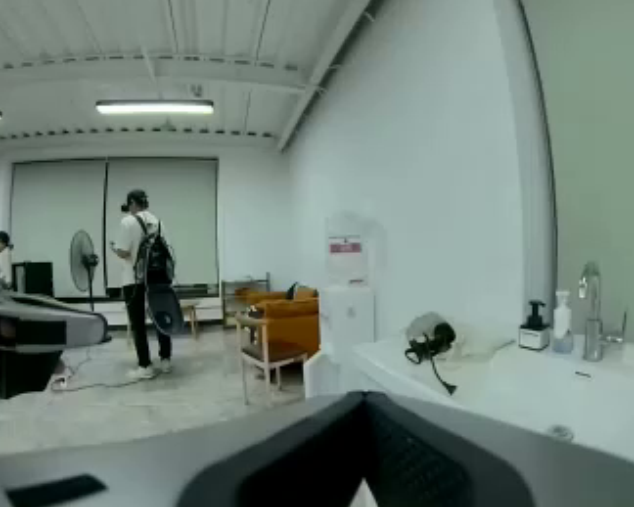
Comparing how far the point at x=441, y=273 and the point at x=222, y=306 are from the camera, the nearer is the point at x=441, y=273.
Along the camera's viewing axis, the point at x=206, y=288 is 16.3 feet out.
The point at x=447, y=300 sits 3.9 feet from the camera.
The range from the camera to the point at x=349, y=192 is 7.5 feet.
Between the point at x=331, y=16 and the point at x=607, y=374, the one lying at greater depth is the point at x=331, y=16.
